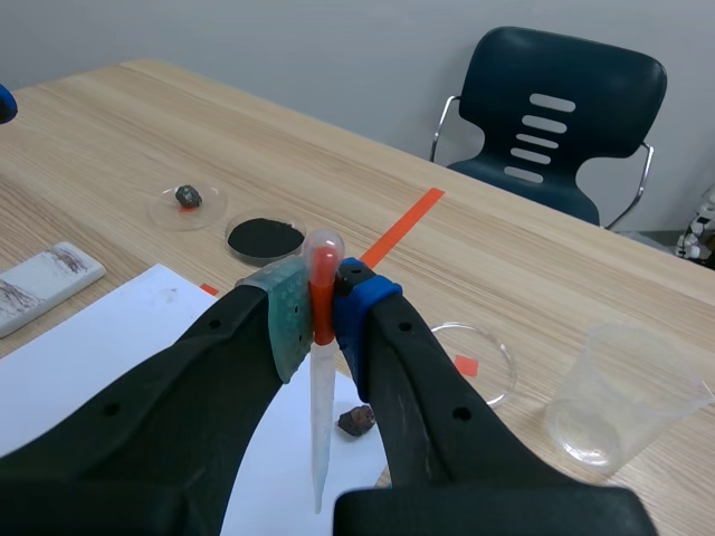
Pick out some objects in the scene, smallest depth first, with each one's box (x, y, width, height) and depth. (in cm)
dark rock: [337, 405, 38, 32], 32.5 cm
clear plastic beaker: [546, 325, 168, 148], 33.6 cm
white paper sheet: [0, 265, 387, 271], 34.1 cm
clear petri dish: [431, 322, 86, 86], 40.3 cm
clear petri dish: [225, 209, 81, 58], 48.9 cm
dark rock: [175, 184, 27, 25], 51.1 cm
clear petri dish: [146, 181, 82, 50], 51.5 cm
red tape strip: [361, 188, 84, 81], 53.3 cm
dark green chair: [430, 28, 237, 201], 108.0 cm

